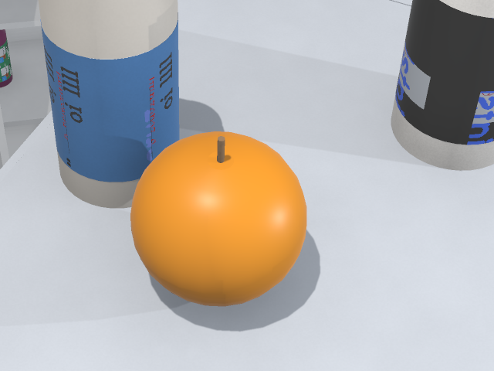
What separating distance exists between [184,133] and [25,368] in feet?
0.429

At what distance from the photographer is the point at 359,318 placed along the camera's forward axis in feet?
1.274

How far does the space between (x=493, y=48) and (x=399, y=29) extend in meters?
0.116

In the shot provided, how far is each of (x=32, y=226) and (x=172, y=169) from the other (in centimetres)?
8.1

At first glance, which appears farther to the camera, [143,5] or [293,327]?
[293,327]

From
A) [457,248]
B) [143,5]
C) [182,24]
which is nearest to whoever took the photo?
[143,5]

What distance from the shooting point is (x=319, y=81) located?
0.480m

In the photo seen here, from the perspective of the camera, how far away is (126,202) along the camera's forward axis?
0.420 metres

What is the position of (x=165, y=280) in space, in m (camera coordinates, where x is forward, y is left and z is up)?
(0.365, 0.028, -0.033)

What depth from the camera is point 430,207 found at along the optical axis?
428 mm

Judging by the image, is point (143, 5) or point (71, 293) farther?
point (71, 293)

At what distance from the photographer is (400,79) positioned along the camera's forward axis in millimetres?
441

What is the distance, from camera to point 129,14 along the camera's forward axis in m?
0.358

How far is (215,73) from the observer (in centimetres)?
48.2

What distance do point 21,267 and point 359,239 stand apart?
130 mm

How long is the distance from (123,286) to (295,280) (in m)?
0.064

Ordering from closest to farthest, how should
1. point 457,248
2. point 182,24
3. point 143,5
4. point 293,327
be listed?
point 143,5
point 293,327
point 457,248
point 182,24

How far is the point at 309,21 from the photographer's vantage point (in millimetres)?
511

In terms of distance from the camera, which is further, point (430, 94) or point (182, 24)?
point (182, 24)

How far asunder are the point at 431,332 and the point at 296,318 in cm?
5.0

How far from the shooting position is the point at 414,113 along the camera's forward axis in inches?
17.14

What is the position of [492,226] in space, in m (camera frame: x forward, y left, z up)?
(0.422, -0.098, -0.016)

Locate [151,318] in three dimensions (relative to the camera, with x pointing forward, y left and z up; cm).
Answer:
(38.5, 3.5, -4.8)
